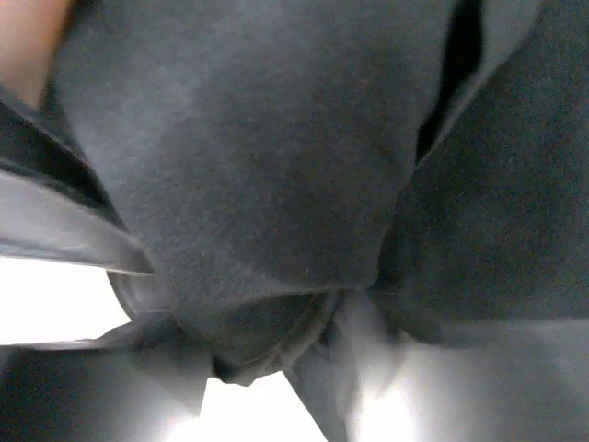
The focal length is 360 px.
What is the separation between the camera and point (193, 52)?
50 millimetres

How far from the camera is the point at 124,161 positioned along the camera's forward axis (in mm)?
51

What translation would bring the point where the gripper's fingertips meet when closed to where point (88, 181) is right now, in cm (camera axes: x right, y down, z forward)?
(-3.2, -2.4, -8.5)

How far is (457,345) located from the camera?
3.3 centimetres

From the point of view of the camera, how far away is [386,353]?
4.4cm

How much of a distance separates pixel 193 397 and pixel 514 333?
55mm

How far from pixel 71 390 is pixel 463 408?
3.8 cm

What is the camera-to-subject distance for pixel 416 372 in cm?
3.4

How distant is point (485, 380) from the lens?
0.031 metres

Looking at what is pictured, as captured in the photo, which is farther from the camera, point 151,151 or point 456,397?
point 151,151

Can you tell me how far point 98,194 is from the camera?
66mm

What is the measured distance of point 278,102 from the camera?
5.2 cm

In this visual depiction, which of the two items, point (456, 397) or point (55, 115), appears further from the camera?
point (55, 115)

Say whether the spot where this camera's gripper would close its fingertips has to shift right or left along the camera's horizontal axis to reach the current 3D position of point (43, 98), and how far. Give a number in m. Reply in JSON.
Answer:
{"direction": "left", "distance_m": 0.032}

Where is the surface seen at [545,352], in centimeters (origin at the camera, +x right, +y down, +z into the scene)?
(2.2, 1.1, 3.2)

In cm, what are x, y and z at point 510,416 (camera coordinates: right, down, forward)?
(1.7, 1.6, 2.9)

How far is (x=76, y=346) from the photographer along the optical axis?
0.038 m

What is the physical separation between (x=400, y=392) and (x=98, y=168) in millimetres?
49

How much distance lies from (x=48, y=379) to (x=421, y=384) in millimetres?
35

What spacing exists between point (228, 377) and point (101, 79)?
0.251 feet

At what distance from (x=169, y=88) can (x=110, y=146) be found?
0.039 feet

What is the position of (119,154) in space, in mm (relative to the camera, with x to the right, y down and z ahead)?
(-25, -10, 51)

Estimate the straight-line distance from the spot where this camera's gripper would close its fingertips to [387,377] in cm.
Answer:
10.7
